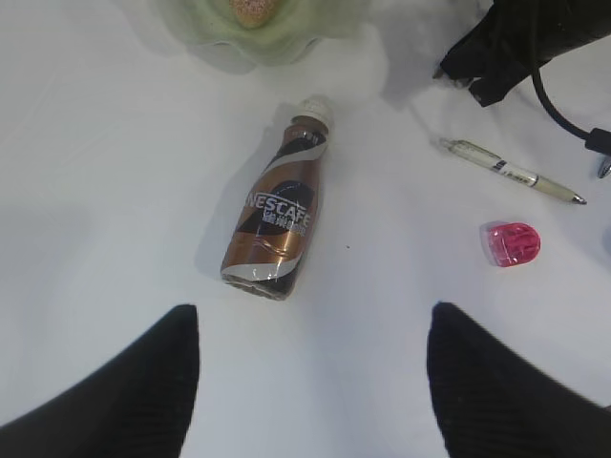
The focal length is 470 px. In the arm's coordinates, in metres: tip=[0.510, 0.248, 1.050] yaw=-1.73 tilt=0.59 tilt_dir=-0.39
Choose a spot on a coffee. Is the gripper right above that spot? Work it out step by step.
Coffee: at (278, 215)
Going straight down, the gripper lands at: (259, 318)
Offset right in the picture ≈ 0.008 m
Offset up in the picture ≈ 0.075 m
Picture right, in the arm's axes = (cos(yaw), sin(yaw)) = (cos(-1.73), sin(-1.73)) = (-0.159, -0.987)
Picture up, in the arm's axes = (-sin(yaw), cos(yaw)) = (0.987, -0.159)
Move = offset right × picture right + offset up × picture up = 0.008 × (-0.159, -0.987) + 0.075 × (0.987, -0.159) = (0.073, -0.020) m
Goal = tip + move = (0.510, 0.248) + (0.073, -0.020) = (0.583, 0.228) m
Distance to move = √(0.073² + (-0.020)²) = 0.076 m
Lined up (within 0.02 m)? 0.076 ≥ 0.02, so no
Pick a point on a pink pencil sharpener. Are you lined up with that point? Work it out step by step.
Pink pencil sharpener: at (513, 243)
Going straight down, the gripper lands at: (259, 318)
Offset right in the picture ≈ 0.220 m
Offset up in the picture ≈ 0.067 m
Picture right, in the arm's axes = (cos(yaw), sin(yaw)) = (cos(-1.73), sin(-1.73)) = (-0.159, -0.987)
Picture up, in the arm's axes = (-sin(yaw), cos(yaw)) = (0.987, -0.159)
Move = offset right × picture right + offset up × picture up = 0.220 × (-0.159, -0.987) + 0.067 × (0.987, -0.159) = (0.031, -0.228) m
Goal = tip + move = (0.510, 0.248) + (0.031, -0.228) = (0.541, 0.020) m
Distance to move = √(0.031² + (-0.228)²) = 0.230 m
Lined up (within 0.02 m)? 0.230 ≥ 0.02, so no
